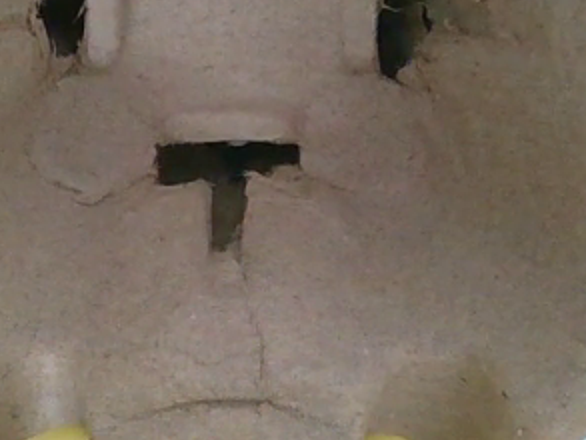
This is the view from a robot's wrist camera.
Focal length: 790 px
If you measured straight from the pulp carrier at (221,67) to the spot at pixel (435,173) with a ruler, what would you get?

3.3 cm

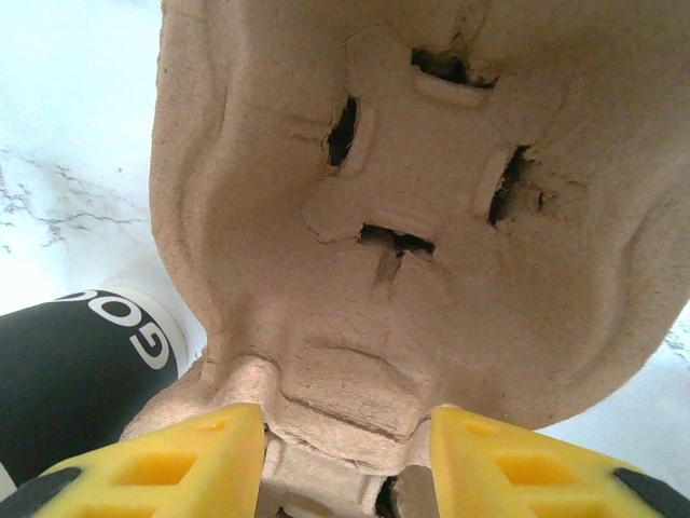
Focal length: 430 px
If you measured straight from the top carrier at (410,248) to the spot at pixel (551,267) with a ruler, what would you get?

3.9 cm

